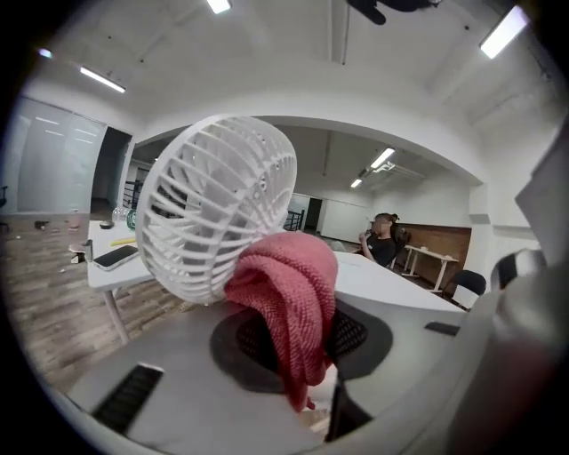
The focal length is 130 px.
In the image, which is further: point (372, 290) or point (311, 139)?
point (311, 139)

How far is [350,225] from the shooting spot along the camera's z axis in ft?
18.054

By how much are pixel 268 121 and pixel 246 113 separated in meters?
0.349

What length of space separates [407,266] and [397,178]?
302.8cm

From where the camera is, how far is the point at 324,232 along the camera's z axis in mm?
5668

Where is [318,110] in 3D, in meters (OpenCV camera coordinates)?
(0.266, -1.343, 1.330)

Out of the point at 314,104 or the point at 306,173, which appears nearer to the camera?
the point at 314,104

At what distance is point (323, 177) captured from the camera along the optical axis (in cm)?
565.3

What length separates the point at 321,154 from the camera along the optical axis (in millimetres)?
4486

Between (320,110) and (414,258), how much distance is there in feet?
12.585

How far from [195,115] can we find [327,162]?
458.1 cm

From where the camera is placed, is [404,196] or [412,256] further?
[404,196]

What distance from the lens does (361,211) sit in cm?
542.3

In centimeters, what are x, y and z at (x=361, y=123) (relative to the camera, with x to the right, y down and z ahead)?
(75.5, -114.8, 125.6)

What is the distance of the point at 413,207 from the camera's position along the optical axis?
10.212 ft

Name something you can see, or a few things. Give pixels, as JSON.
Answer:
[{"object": "fan cage", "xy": [213, 209]}, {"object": "cloth", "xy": [289, 302]}]

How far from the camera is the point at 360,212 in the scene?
17.818 feet

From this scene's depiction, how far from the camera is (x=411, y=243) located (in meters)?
3.124
